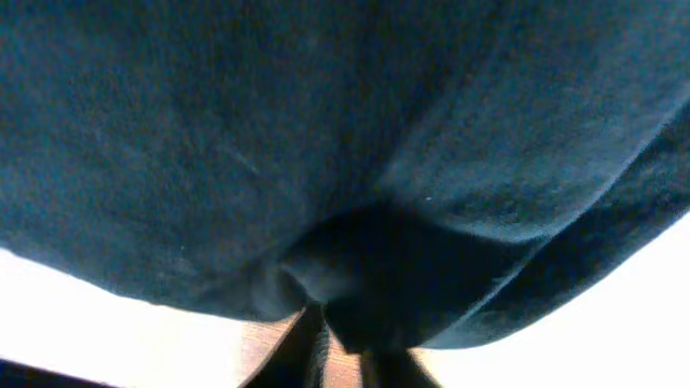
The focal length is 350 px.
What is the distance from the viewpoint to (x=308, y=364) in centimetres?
6.3

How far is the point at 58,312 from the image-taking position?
168 mm

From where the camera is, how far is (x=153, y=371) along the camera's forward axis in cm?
20.3

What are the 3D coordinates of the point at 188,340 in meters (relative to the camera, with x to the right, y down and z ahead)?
(-0.070, 0.067, 0.157)

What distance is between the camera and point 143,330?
162 mm

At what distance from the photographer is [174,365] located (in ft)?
0.615

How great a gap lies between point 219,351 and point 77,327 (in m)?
0.082

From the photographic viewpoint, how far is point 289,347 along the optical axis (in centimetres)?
6.7

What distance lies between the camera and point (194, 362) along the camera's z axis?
0.176m

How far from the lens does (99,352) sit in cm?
20.1

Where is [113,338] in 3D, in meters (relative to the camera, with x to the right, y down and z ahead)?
(-0.118, 0.076, 0.179)

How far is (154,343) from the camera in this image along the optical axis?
0.170 m

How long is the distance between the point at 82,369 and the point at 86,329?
8.8cm

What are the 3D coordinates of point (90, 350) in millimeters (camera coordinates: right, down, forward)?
(-147, 92, 202)
